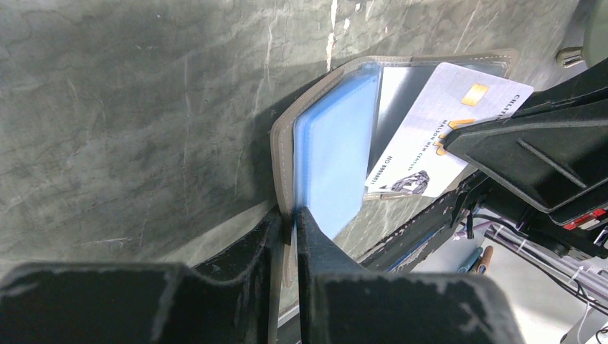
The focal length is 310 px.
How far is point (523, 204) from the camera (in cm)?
42.6
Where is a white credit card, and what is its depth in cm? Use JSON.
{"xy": [467, 97], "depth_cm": 15.2}
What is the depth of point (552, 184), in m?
0.178
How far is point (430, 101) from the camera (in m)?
0.155
